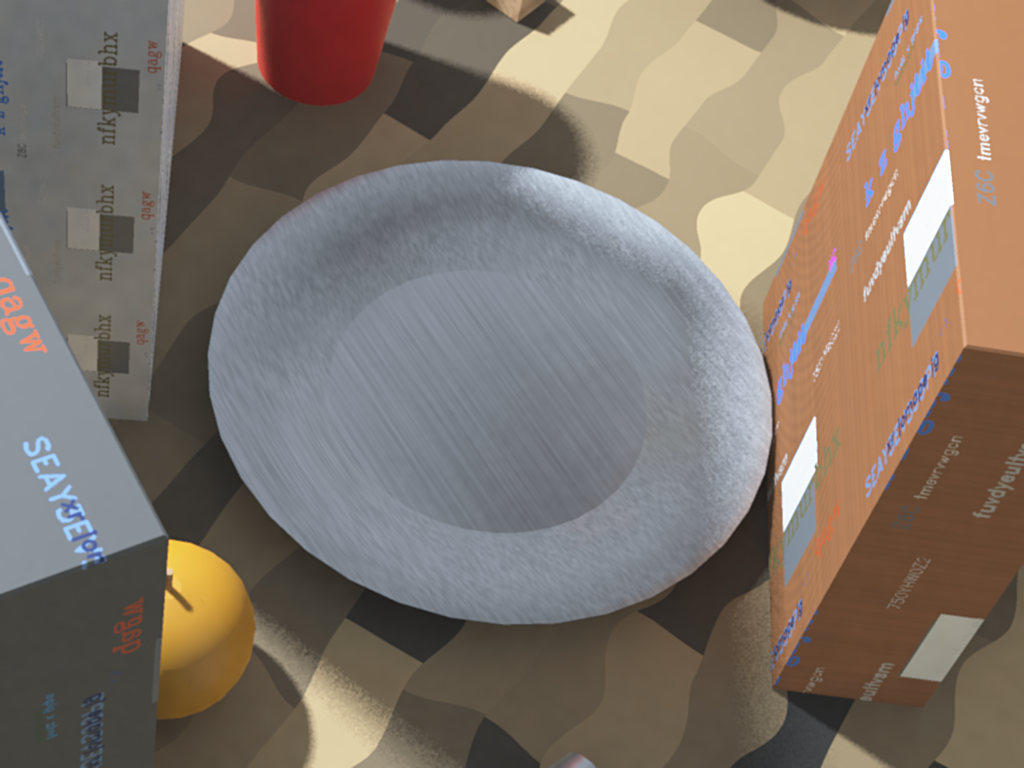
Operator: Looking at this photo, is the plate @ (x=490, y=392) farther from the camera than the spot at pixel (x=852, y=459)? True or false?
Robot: True.
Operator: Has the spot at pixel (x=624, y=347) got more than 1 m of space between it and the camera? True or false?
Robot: False.
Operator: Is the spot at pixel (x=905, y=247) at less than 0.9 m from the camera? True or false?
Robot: True.
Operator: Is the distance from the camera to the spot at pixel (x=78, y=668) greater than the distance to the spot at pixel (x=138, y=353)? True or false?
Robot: False.
